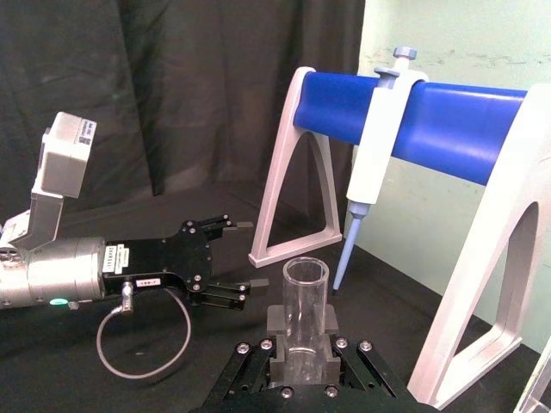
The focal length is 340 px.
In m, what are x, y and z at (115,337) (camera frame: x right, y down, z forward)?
(-0.177, 0.145, 0.374)

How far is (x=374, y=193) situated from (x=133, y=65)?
0.53 meters

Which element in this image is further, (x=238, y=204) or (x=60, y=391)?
(x=238, y=204)

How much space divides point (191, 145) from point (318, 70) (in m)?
0.33

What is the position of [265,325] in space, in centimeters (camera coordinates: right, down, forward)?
(-1.1, 13.9, 39.7)

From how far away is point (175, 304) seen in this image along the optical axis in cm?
42.3

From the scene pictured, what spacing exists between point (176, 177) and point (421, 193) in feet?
1.82

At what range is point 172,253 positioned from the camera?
32.3 centimetres

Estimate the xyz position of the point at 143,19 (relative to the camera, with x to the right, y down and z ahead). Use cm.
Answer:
(-23.5, -33.7, 60.0)

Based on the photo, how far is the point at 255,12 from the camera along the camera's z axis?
0.68 metres

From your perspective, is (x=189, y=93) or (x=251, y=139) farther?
(x=251, y=139)

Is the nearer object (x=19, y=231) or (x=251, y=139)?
(x=19, y=231)

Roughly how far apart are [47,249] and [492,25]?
2.377 ft

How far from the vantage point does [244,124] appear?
777 millimetres

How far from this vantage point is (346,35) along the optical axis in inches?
28.78

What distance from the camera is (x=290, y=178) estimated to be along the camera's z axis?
875 mm

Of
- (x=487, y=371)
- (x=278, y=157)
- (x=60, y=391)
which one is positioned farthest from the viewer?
(x=278, y=157)

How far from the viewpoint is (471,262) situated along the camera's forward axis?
0.813 feet

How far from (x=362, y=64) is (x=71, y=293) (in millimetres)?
771

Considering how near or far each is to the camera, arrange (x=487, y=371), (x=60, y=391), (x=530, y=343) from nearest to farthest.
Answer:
(x=60, y=391) → (x=487, y=371) → (x=530, y=343)

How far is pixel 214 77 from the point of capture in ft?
2.31

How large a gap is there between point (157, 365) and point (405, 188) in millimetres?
663

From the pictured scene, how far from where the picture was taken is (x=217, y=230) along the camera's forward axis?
1.202 ft
